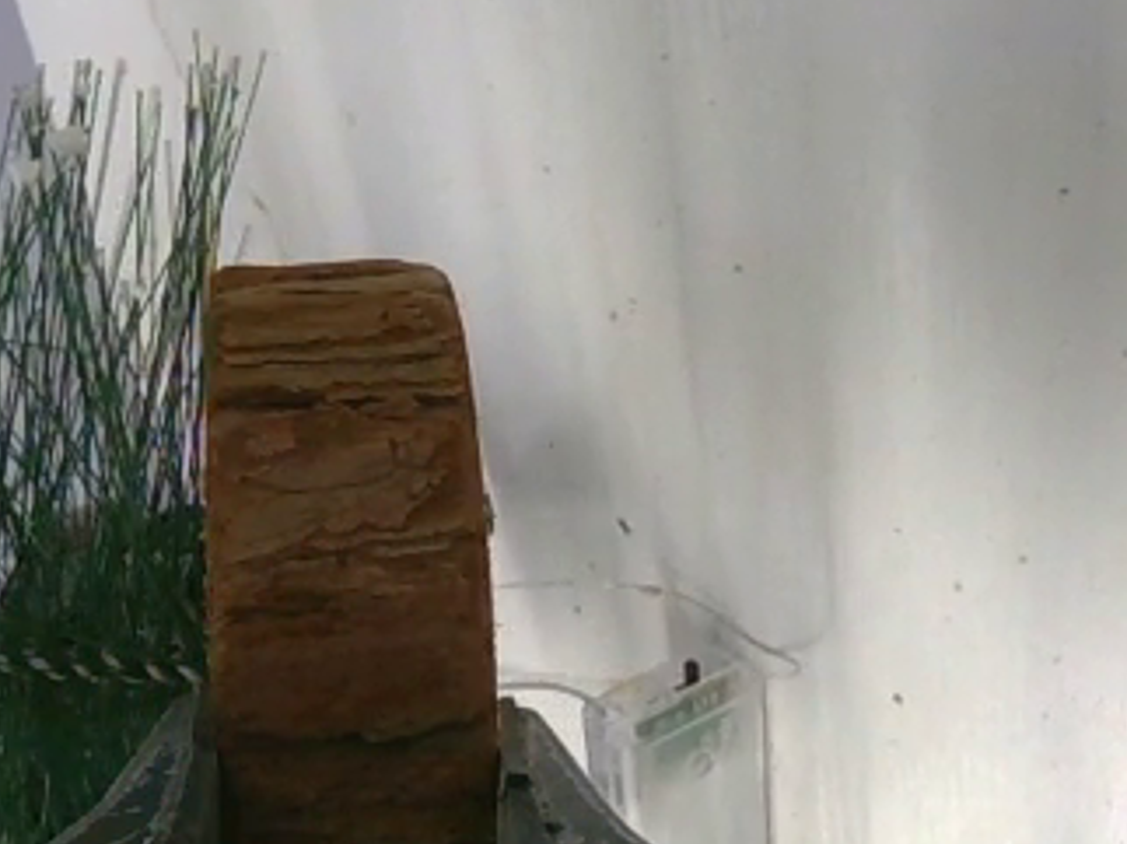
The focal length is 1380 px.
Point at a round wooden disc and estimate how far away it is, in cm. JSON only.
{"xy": [348, 516], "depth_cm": 12.6}
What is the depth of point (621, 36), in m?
0.222
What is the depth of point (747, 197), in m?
0.211
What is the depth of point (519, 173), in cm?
26.7
